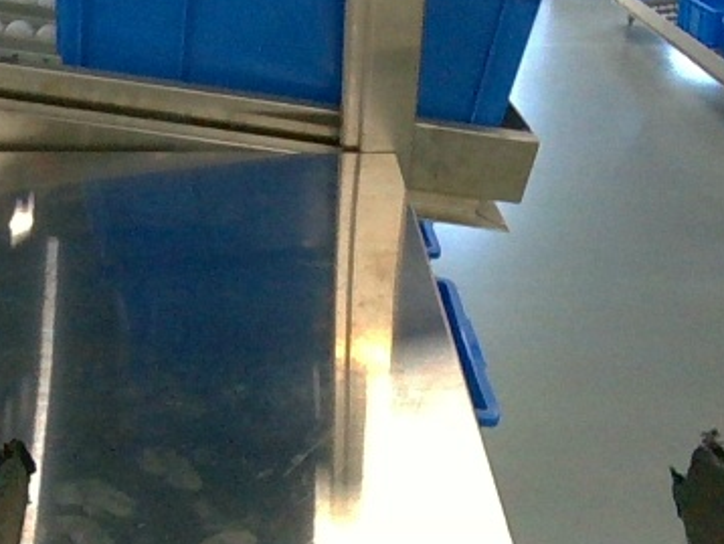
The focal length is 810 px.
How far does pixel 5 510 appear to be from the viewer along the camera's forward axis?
9.3cm

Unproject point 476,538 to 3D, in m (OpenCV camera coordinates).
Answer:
(0.049, 0.117, 0.361)

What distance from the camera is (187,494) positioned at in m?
0.370

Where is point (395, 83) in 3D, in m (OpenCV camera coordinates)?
(0.027, -0.163, 0.712)

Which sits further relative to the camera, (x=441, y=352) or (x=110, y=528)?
(x=441, y=352)

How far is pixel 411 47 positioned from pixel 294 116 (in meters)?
0.136

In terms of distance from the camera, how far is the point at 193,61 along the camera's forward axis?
31.07 inches

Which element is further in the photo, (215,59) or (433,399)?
(215,59)

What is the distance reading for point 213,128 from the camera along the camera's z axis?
2.508 feet

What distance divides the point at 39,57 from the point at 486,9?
0.489m

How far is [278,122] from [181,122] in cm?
9.2

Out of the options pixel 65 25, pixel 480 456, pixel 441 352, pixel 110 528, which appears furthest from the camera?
pixel 65 25

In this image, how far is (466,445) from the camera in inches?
16.26

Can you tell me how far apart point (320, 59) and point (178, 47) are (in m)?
0.139

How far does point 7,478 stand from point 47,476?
1.008ft

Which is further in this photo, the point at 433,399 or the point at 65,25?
the point at 65,25

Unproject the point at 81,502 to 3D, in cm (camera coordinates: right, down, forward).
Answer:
(-12.9, 10.6, 36.0)

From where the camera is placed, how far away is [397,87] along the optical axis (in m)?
0.715

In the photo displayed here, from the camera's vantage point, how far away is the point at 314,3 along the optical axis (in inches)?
29.96

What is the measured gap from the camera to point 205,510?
0.363 metres

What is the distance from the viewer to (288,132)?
77.3cm

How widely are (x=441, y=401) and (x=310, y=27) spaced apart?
0.457 meters

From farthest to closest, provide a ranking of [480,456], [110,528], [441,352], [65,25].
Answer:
1. [65,25]
2. [441,352]
3. [480,456]
4. [110,528]
